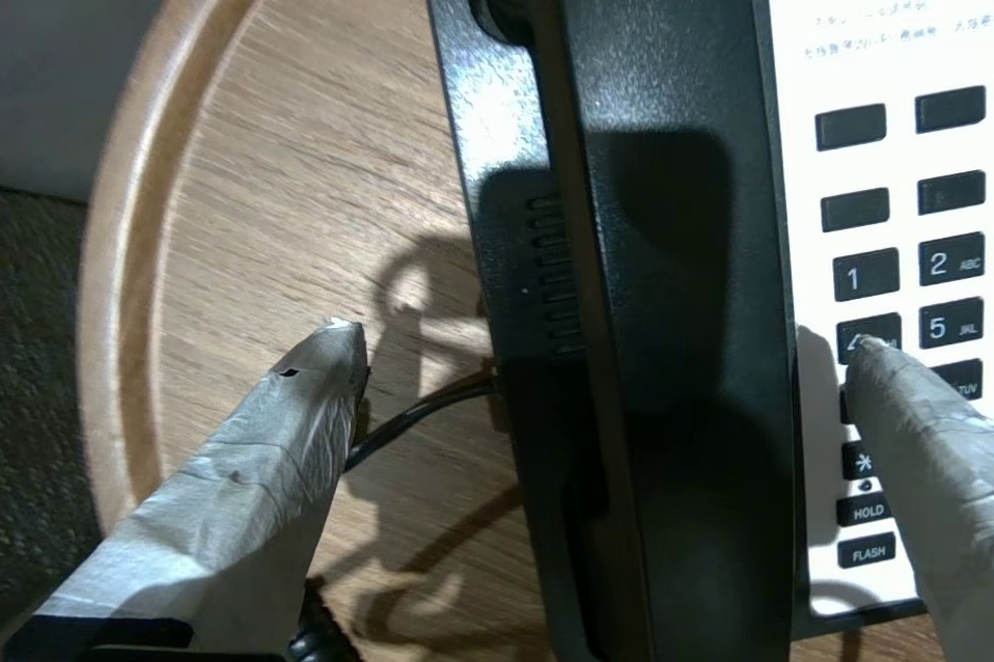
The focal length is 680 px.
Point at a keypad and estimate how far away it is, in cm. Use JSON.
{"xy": [862, 271], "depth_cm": 14.8}
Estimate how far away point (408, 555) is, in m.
0.20
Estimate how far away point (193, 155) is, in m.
0.18
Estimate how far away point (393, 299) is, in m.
0.19
